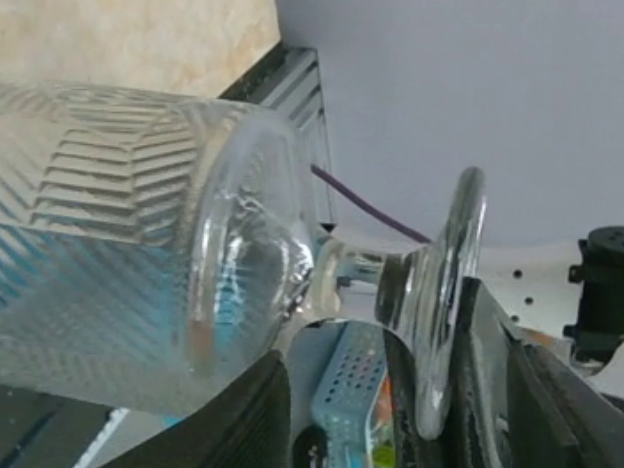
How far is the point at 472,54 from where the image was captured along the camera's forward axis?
2.659 feet

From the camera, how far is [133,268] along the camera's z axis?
0.446 ft

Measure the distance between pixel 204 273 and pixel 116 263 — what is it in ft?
0.051

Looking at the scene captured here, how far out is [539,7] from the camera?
29.65 inches

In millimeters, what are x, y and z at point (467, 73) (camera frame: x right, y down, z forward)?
(170, -174, 825)

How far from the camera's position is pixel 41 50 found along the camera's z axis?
20.25 inches

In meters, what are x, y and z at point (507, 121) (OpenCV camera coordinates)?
(0.218, -0.125, 0.836)

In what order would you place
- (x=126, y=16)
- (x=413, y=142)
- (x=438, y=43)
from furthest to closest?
1. (x=413, y=142)
2. (x=438, y=43)
3. (x=126, y=16)

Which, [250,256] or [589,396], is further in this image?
[250,256]

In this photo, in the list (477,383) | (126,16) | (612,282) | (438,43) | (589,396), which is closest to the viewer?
(589,396)

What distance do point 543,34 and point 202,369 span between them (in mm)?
714

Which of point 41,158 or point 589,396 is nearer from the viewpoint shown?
point 589,396

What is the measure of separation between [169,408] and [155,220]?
0.131 feet

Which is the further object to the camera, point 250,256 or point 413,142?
point 413,142

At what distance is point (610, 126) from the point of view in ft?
2.592

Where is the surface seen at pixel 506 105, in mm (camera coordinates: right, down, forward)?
(214, -141, 828)

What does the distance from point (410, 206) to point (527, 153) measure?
0.172m

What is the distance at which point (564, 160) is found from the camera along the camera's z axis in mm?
834

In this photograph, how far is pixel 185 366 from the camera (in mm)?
139

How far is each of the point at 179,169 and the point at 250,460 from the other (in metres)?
0.058

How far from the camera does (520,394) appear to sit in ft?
0.388

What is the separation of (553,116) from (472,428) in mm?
706

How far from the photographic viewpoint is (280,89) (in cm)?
81.9
